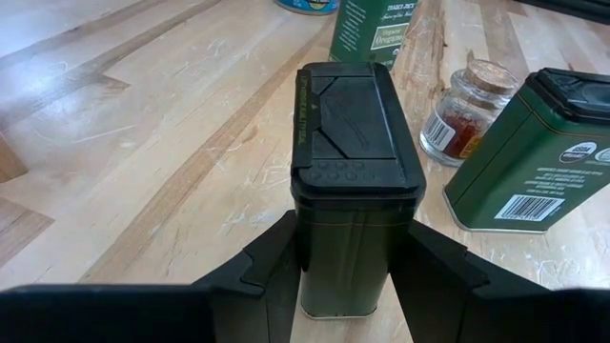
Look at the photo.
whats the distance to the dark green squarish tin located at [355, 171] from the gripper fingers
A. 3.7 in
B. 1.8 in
B
